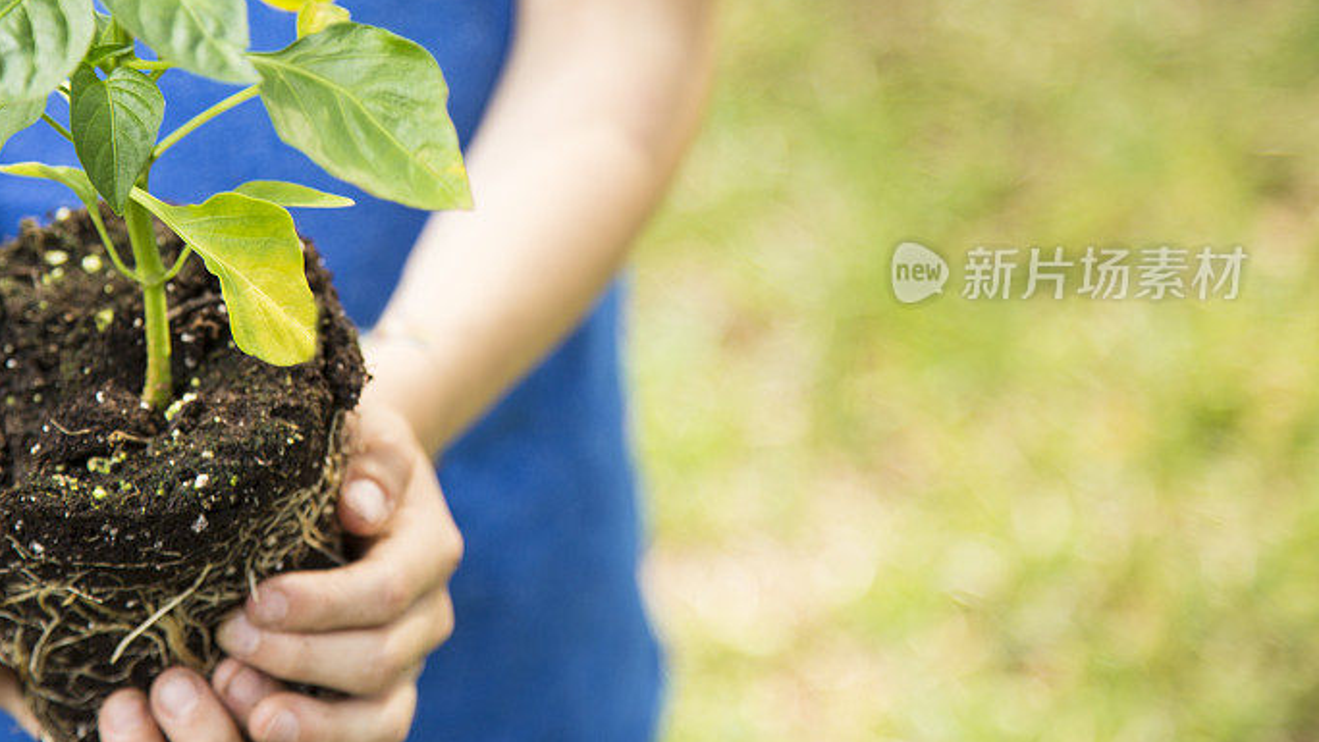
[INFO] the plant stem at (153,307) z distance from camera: 19.6 inches
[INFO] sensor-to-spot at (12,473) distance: 19.9 inches
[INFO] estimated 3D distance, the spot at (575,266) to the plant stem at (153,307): 6.5 inches
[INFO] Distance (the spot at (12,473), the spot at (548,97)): 8.3 inches
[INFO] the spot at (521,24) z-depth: 26.7 inches
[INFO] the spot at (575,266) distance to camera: 24.8 inches
